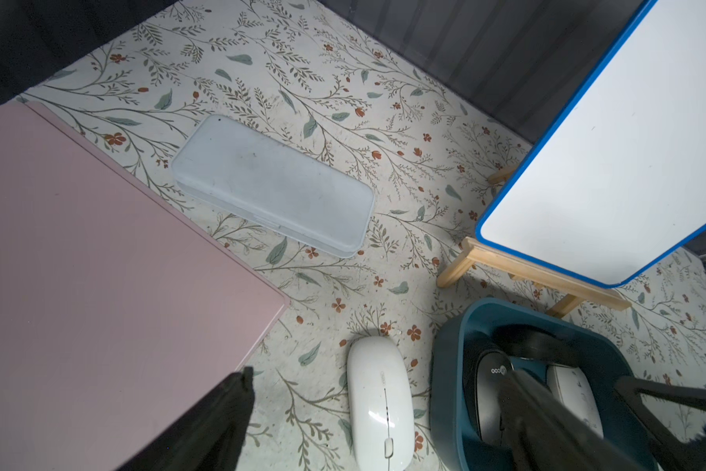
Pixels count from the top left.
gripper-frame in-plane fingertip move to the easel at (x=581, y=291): Right by 23.7 cm, then down by 10.1 cm
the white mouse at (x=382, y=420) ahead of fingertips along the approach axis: 7.6 cm
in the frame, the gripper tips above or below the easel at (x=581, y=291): Below
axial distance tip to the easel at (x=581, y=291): 17.8 cm
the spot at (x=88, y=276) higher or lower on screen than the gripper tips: Higher
